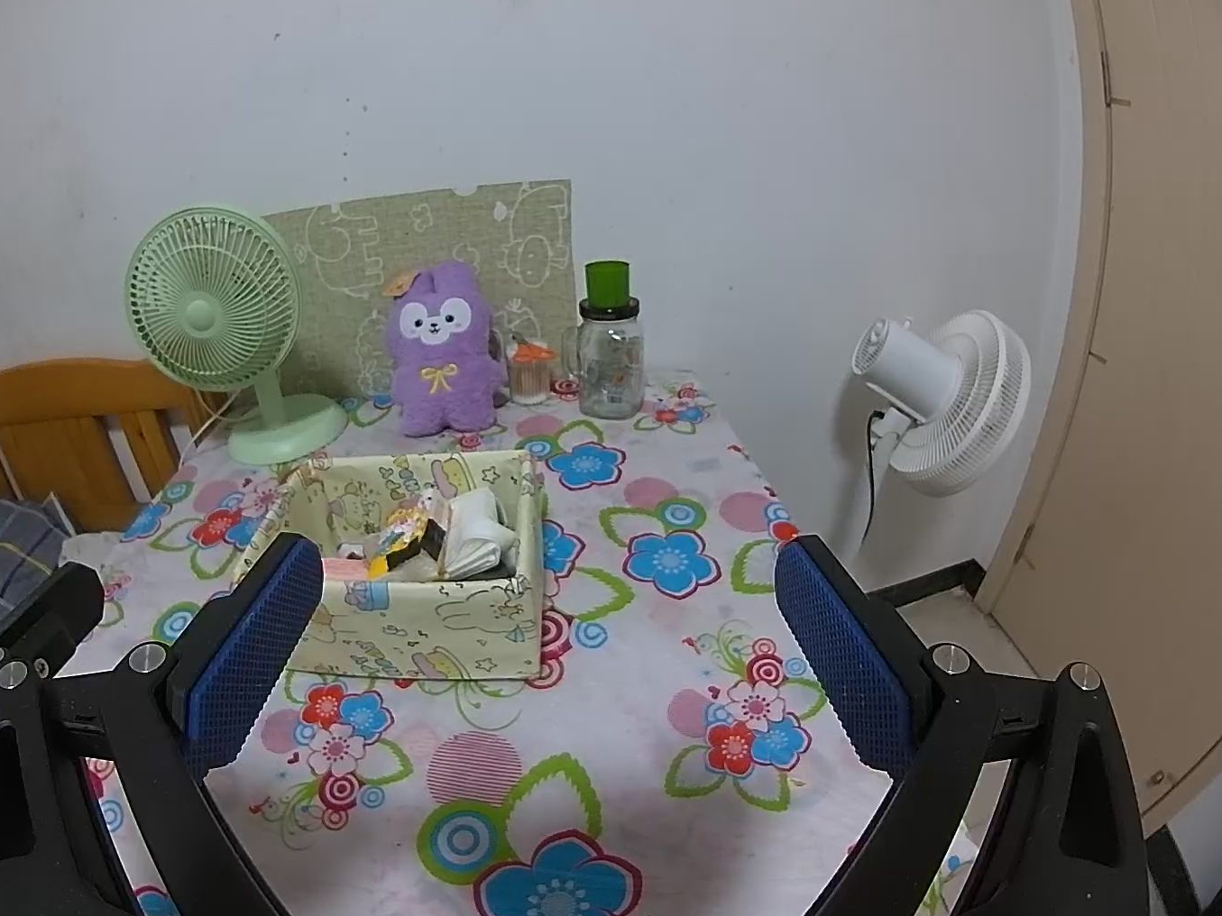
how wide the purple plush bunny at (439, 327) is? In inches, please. 5.0 inches
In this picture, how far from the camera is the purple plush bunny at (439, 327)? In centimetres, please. 68.0 centimetres
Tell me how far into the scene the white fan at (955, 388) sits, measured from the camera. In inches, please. 25.2 inches
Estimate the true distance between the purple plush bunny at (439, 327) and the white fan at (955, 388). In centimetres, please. 72.3 centimetres
